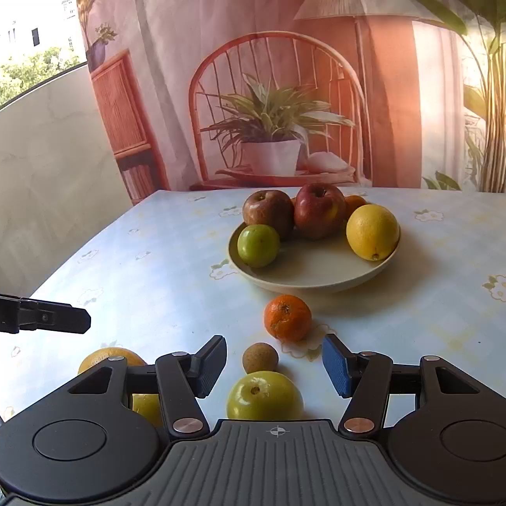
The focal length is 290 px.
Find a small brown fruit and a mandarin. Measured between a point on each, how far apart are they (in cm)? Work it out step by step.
Small brown fruit: at (260, 357), depth ≈ 20.4 cm
Mandarin: at (287, 317), depth ≈ 22.1 cm
Offset across the image ≈ 3.4 cm
Depth offset = 22.1 - 20.4 = 1.7 cm
Straight-line distance = sqrt(offset across the image^2 + depth offset^2) = sqrt(3.4^2 + 1.7^2) = 3.8 cm
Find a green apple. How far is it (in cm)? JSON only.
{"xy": [264, 395], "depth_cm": 15.6}
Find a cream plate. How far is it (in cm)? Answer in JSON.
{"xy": [311, 276], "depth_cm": 29.3}
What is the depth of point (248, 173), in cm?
66.7
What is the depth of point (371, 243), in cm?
26.8
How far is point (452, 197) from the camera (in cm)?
40.0
